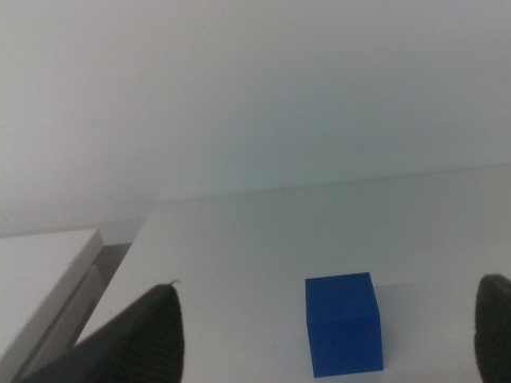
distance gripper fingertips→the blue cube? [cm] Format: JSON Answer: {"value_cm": 20.8}
